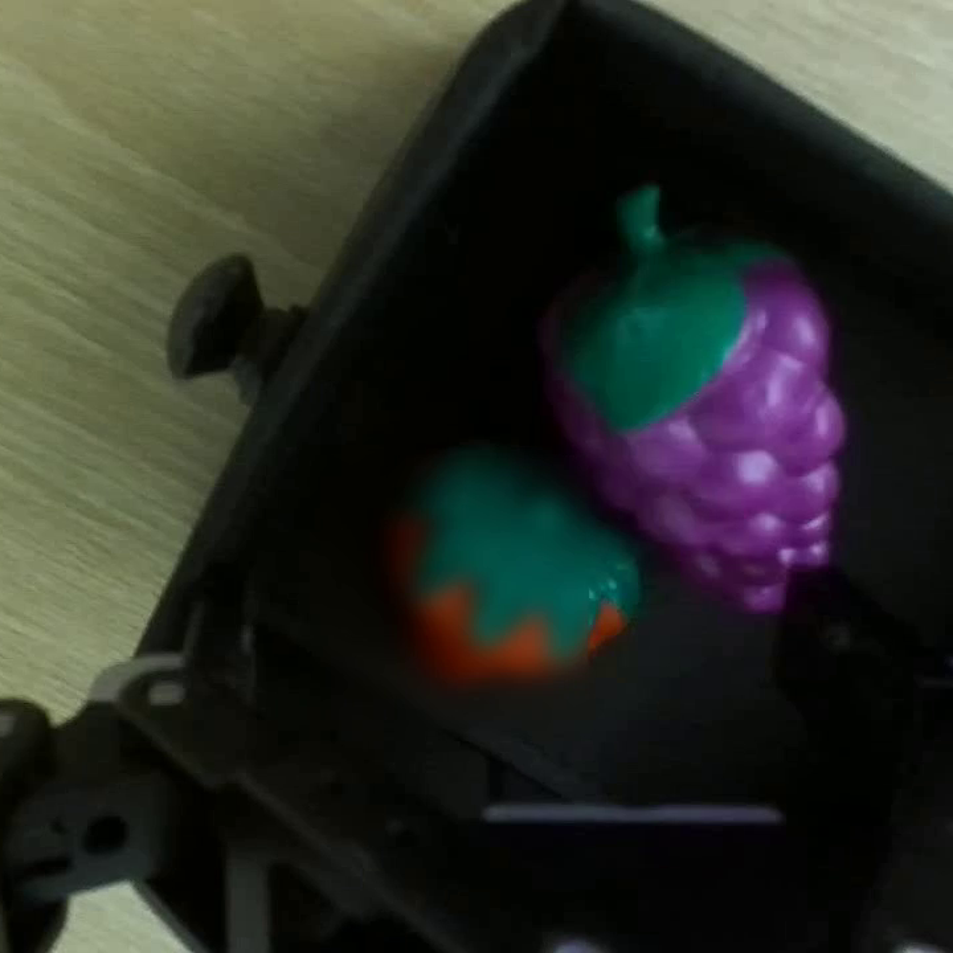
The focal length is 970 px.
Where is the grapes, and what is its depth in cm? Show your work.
Position in the image: (737, 450)
Endpoints: (632, 522), (800, 270)
Size in the image = sqrt((800 - 632)^2 + (522 - 270)^2) = 303 px
Actual size: about 4.7 cm
Depth = focal length * actual size / size in the image = 970 * 4.7 / 303 = 15.0 cm
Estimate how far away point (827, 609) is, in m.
0.145
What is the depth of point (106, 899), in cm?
26.9
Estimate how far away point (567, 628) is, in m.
0.170
